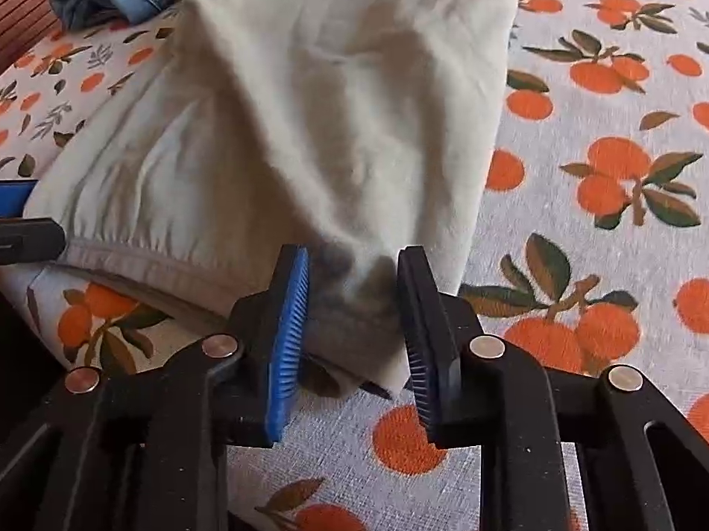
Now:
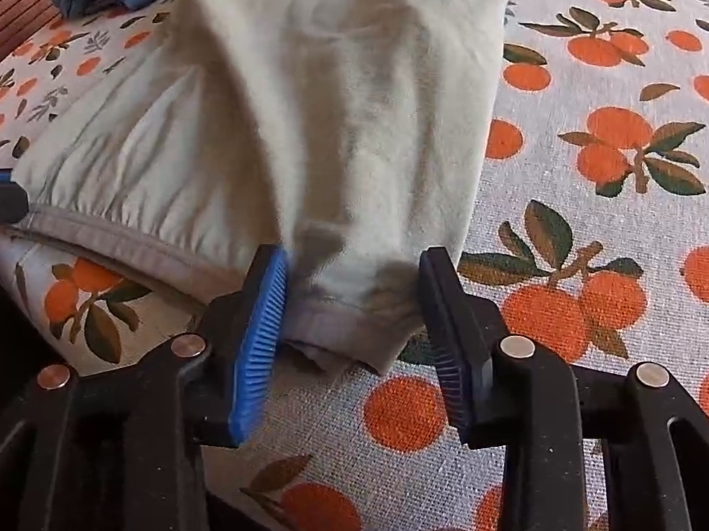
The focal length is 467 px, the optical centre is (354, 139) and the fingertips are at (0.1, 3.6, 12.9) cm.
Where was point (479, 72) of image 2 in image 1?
[482, 102]
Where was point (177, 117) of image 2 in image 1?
[191, 144]
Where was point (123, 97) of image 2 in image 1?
[134, 122]
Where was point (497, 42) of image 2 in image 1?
[501, 70]
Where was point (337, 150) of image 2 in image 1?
[348, 177]
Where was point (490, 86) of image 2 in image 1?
[493, 116]
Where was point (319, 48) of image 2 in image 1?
[326, 71]
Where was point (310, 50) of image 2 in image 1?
[317, 72]
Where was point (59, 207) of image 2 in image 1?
[83, 237]
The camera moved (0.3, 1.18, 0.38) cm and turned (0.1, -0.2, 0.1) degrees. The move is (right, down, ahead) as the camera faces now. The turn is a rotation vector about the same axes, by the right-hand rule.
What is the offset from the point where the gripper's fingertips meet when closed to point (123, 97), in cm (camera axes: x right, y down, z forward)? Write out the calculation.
In image 1: (134, 122)
Lens distortion: too large to triangulate
Depth: about 21.4 cm
Right of the camera: about -11.7 cm
Down from the camera: about -2.1 cm
Offset = (right, down, depth) - fingertips = (-11.7, -2.1, 21.4) - (0.1, 3.6, 12.9) = (-11.8, -5.7, 8.5) cm
Between the fingers? no
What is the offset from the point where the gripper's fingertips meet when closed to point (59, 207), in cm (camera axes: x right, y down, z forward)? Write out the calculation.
In image 1: (83, 237)
Lens distortion: too large to triangulate
Depth: about 16.5 cm
Right of the camera: about -12.4 cm
Down from the camera: about 2.8 cm
Offset = (right, down, depth) - fingertips = (-12.4, 2.8, 16.5) - (0.1, 3.6, 12.9) = (-12.5, -0.8, 3.6) cm
Between the fingers? no
